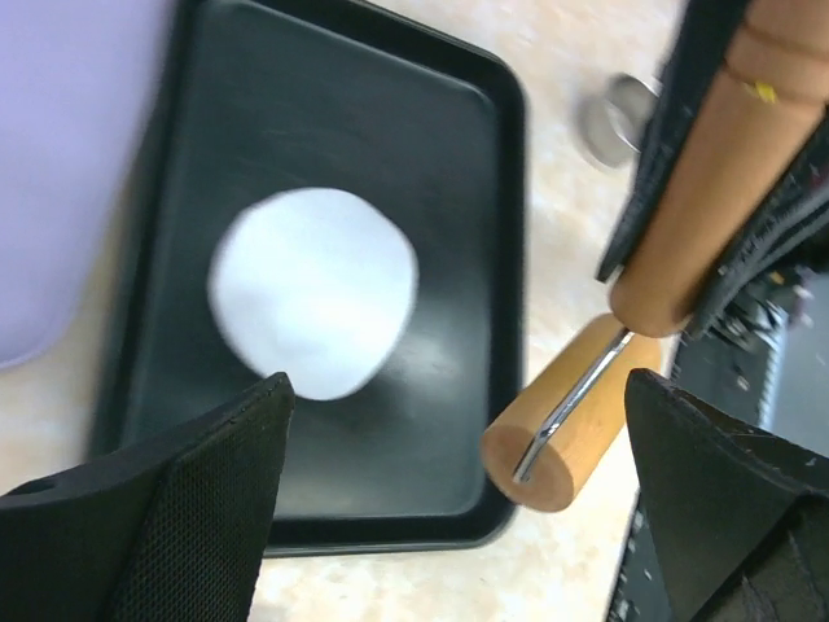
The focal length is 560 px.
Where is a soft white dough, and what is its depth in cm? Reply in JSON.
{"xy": [314, 272], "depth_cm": 33.0}
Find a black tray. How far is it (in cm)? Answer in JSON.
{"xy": [337, 97], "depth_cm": 37.4}
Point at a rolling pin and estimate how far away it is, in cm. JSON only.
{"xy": [802, 39], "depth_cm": 13.6}
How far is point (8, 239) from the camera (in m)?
0.271
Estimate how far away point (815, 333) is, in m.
0.595
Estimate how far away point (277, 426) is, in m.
0.131
